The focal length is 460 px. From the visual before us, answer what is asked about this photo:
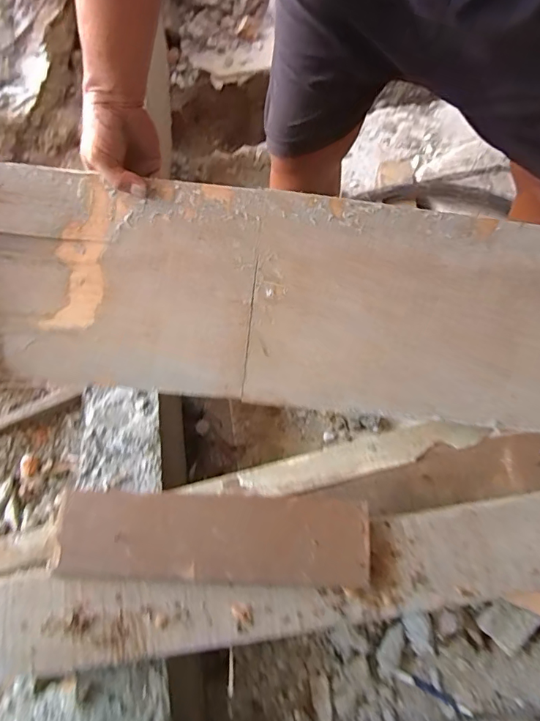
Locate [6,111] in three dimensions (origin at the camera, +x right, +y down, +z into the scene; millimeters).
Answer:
(-783, -742, 1361)

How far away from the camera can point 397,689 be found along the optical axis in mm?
849

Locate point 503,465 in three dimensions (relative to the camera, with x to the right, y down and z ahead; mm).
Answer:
(414, 187, 813)

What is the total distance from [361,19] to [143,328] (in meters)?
0.397

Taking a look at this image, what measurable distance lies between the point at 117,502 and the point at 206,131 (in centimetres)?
120.1

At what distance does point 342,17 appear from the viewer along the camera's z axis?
0.459 meters

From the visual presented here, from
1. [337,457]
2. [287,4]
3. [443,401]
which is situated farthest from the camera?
[337,457]

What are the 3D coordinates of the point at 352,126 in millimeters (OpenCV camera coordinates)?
(107, -303, 592)

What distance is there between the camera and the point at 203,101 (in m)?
1.411

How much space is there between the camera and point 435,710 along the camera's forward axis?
0.839 metres

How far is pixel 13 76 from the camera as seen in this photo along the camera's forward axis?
4.597 feet

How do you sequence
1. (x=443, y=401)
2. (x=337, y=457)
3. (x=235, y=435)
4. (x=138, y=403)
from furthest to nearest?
(x=235, y=435) > (x=138, y=403) > (x=337, y=457) > (x=443, y=401)

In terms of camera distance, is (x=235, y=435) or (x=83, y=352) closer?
(x=83, y=352)

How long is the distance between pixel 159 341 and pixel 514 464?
2.164 feet

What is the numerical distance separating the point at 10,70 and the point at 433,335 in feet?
5.136

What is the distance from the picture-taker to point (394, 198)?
1.062m

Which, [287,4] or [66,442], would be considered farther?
[66,442]

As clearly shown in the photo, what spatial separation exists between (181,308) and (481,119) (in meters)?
0.415

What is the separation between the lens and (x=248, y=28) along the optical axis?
4.547ft

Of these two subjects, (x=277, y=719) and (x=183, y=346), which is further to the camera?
(x=277, y=719)

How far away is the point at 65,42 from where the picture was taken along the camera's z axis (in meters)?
1.525

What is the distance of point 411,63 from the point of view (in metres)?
0.490

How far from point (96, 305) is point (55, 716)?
841 mm
